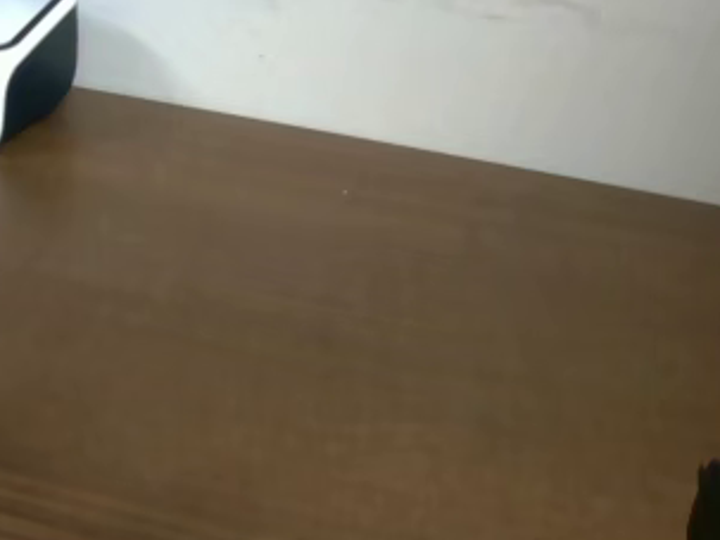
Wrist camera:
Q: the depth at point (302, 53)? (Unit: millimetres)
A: 594
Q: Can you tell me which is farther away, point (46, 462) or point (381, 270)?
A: point (381, 270)
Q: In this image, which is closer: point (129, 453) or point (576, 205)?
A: point (129, 453)
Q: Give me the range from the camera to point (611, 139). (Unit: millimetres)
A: 622
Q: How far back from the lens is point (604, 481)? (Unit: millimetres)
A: 356
